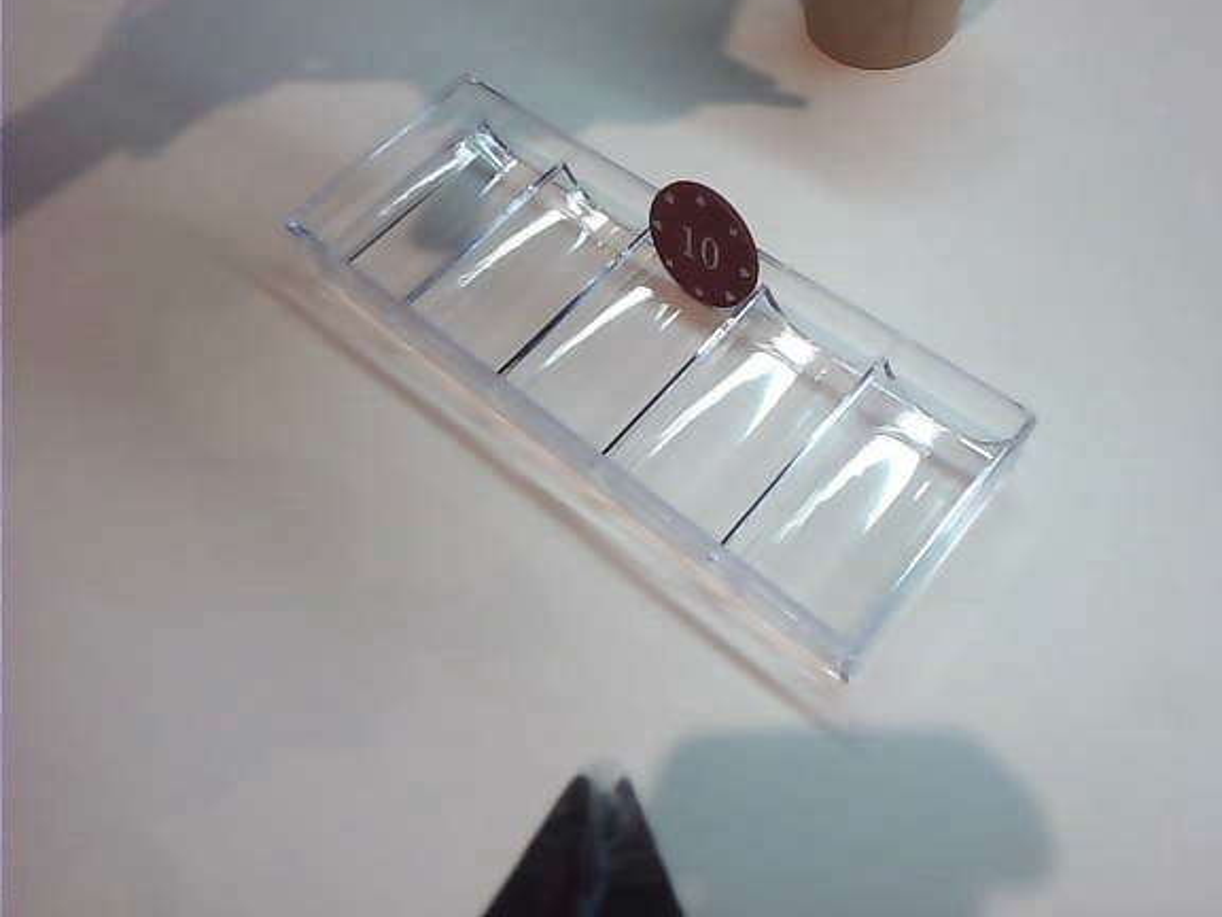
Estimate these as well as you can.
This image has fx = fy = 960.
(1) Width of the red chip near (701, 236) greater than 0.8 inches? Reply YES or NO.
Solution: YES
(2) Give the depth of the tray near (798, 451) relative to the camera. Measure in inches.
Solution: Estimated at 10.2 inches.
